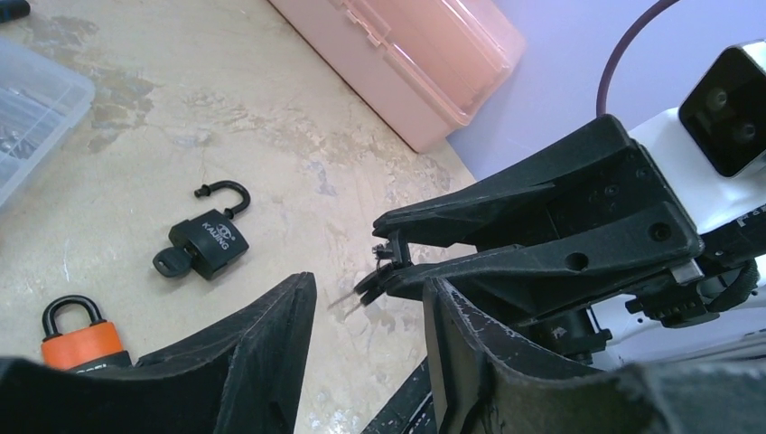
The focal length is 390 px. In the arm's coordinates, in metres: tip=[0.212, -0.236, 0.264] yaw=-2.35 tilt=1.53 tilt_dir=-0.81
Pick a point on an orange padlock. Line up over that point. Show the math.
Orange padlock: pixel (80, 344)
Where the gripper would land: (196, 410)
Offset right in the image ~ -0.092 m
Offset up in the image ~ 0.027 m
Image right, in the arm's axes = (cos(yaw), sin(yaw)) = (cos(-2.35), sin(-2.35)) = (-0.703, -0.711)
Image up, in the arm's axes = (-sin(yaw), cos(yaw)) = (0.711, -0.703)
Move = offset right * image right + offset up * image up = -0.092 * (-0.703, -0.711) + 0.027 * (0.711, -0.703) = (0.084, 0.046) m
Target = tip + move = (0.212, -0.236) + (0.084, 0.046) = (0.296, -0.190) m
Length of the move = sqrt(0.084**2 + 0.046**2) = 0.096 m
Lined up before the move (within 0.02 m)? 0.096 >= 0.02, so no
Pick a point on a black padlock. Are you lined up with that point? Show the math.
Black padlock: pixel (210, 246)
Where the gripper would land: (196, 410)
Offset right in the image ~ -0.034 m, after correcting for the viewing angle (in raw pixels, the point is right of the landing spot)
Offset up in the image ~ 0.127 m
Image right, in the arm's axes = (cos(yaw), sin(yaw)) = (cos(-2.35), sin(-2.35)) = (-0.703, -0.711)
Image up, in the arm's axes = (-sin(yaw), cos(yaw)) = (0.711, -0.703)
Move = offset right * image right + offset up * image up = -0.034 * (-0.703, -0.711) + 0.127 * (0.711, -0.703) = (0.114, -0.065) m
Target = tip + move = (0.212, -0.236) + (0.114, -0.065) = (0.326, -0.301) m
Length of the move = sqrt(0.114**2 + (-0.065)**2) = 0.131 m
Lined up (within 0.02 m)? 0.131 >= 0.02, so no
